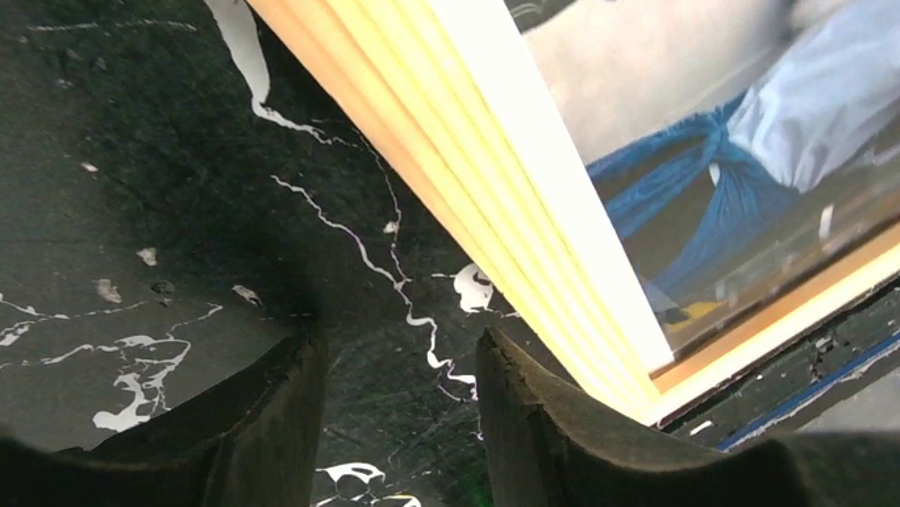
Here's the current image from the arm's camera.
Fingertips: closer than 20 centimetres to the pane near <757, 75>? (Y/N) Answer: Y.
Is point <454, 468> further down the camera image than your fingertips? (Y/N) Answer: Y.
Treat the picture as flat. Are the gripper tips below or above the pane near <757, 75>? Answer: Below.
